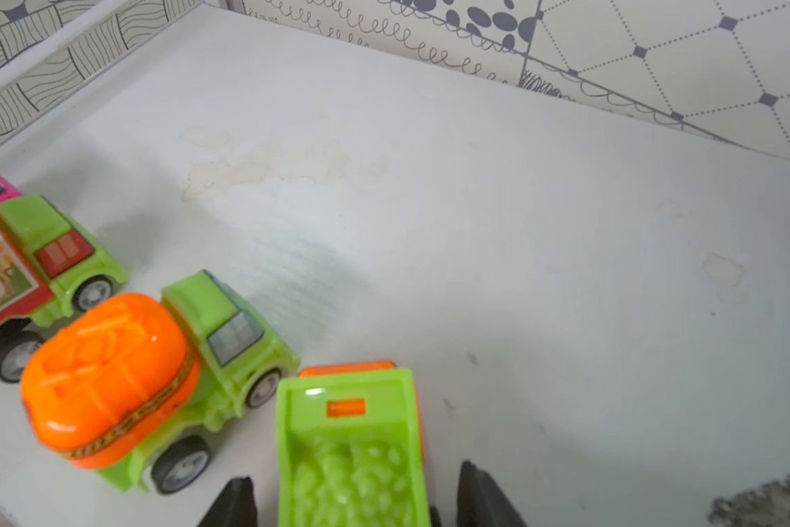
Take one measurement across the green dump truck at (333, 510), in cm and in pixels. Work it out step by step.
Physical span ≈ 2.6 cm
Endpoints: (279, 512), (429, 507)
Apparent span = √((429 - 279)² + (512 - 507)²) = 150 px
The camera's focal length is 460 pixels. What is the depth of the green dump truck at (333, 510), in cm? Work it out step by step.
Distance from the camera = focal length × physical span / apparent span = 460 × 2.6 / 150 = 8.0 cm
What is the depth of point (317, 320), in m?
0.130
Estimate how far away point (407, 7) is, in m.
0.387
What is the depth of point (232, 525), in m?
0.080
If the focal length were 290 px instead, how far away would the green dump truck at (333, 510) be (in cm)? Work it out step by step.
Distance from the camera = focal length × physical span / apparent span = 290 × 2.6 / 150 = 5.0 cm
